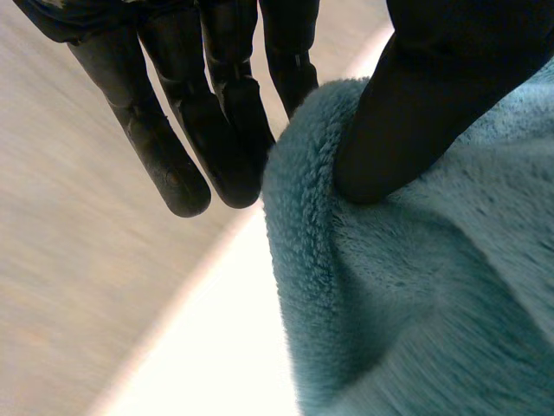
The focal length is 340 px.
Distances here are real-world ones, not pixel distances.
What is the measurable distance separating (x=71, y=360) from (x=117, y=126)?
14.46 inches

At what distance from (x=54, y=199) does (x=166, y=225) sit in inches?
6.57

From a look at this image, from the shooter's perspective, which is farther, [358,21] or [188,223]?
[358,21]

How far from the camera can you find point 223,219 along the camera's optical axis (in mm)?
625

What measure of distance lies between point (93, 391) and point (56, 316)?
0.429 ft

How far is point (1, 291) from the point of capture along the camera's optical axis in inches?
18.53

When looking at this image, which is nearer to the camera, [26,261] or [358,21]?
[26,261]

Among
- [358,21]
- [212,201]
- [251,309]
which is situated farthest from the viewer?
[358,21]

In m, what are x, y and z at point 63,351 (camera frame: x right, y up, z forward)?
(-0.321, -0.210, 0.504)

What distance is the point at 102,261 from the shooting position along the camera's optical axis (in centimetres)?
53.0

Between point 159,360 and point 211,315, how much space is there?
11.7 centimetres

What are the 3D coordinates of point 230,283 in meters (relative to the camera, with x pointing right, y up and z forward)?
(-0.078, -0.120, 0.561)

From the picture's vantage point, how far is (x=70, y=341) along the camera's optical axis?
50.8 cm

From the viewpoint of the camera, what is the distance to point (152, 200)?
0.57 m

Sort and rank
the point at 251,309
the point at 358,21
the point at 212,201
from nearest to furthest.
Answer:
the point at 251,309 < the point at 212,201 < the point at 358,21

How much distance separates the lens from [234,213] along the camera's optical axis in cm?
63.4

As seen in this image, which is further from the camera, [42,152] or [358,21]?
[358,21]

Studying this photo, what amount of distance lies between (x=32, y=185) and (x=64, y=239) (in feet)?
0.30

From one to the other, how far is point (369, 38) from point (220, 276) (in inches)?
25.34

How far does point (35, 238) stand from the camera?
0.49m

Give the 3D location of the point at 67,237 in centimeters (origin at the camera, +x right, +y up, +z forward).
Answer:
(-31.8, -4.1, 50.8)

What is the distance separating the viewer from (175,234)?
1.914 feet

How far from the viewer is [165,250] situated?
0.57 m
